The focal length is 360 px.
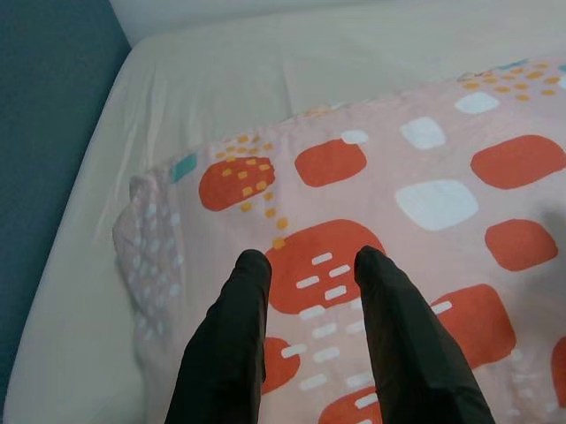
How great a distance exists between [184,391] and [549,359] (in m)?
0.27

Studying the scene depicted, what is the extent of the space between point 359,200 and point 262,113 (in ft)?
1.26

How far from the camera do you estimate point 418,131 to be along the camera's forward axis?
323 mm

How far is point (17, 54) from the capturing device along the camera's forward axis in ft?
1.74

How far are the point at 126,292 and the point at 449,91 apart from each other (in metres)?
0.43

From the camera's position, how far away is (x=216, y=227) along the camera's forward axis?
0.31m

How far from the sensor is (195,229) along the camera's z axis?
32.0cm

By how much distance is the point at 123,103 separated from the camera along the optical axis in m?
0.69

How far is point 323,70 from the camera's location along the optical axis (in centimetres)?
69.1

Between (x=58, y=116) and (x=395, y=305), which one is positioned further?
(x=58, y=116)

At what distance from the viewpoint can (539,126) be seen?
30.9 centimetres

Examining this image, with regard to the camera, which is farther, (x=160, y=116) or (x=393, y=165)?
(x=160, y=116)

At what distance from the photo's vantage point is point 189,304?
293 millimetres

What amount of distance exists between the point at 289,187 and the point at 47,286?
36.5cm

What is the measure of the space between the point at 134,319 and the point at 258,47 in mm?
603

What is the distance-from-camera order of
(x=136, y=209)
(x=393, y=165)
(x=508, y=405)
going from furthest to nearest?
(x=136, y=209) → (x=393, y=165) → (x=508, y=405)

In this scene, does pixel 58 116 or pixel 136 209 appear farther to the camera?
pixel 58 116

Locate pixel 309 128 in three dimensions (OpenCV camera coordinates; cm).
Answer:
(2.3, -8.0, 34.6)

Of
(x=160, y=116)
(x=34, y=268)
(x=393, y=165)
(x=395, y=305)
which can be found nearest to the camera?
(x=395, y=305)

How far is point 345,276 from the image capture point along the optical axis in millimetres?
260

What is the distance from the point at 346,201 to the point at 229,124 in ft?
1.27

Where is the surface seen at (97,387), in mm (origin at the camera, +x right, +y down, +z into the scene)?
(-200, 187, 382)

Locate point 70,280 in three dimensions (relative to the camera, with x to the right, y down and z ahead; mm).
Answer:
(-277, 89, 463)
